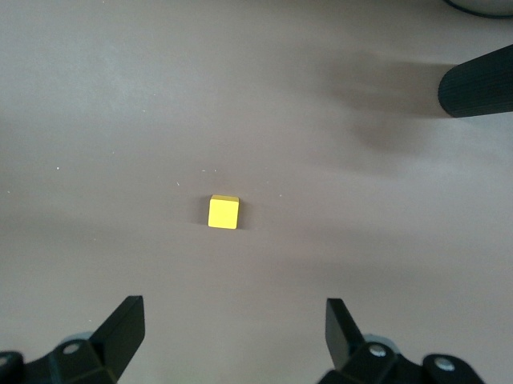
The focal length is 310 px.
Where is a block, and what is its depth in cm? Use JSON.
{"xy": [224, 212], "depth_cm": 52.4}
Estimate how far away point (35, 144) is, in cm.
55.6
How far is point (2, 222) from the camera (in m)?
0.58
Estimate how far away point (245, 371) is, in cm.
64.8
